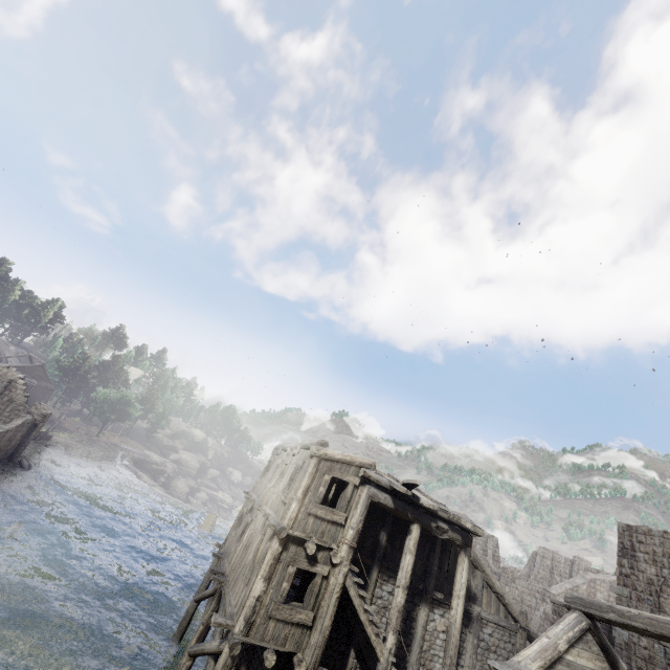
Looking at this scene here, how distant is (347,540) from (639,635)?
15016mm

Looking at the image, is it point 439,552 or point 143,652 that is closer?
point 439,552

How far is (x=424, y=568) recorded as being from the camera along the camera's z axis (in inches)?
539

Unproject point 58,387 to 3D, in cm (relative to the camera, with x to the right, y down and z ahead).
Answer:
(-6199, 1184, 7500)

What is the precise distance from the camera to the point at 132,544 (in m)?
27.5

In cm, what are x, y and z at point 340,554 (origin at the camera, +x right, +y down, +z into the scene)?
(19, 709, 1083)

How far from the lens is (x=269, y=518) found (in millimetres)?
11945

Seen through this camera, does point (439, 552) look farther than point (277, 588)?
Yes

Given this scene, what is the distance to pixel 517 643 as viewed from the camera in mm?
13883

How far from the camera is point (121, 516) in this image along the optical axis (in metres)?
33.3

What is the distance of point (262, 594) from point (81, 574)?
1726 centimetres

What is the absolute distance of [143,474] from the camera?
2303 inches

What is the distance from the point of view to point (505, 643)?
1379 cm

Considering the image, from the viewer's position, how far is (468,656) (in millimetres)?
13039

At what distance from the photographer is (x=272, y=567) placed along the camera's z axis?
10125 mm

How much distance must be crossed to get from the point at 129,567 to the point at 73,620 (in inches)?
342

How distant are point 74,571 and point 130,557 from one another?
5.75 meters

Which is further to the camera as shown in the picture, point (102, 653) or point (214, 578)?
point (102, 653)

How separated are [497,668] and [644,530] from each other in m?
15.2

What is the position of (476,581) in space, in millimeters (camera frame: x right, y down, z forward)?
(6011, 10447, 14195)

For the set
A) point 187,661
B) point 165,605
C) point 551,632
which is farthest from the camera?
point 165,605

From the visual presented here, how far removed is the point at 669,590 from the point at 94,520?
38278mm

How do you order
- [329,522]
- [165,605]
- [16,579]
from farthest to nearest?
[165,605] > [16,579] > [329,522]
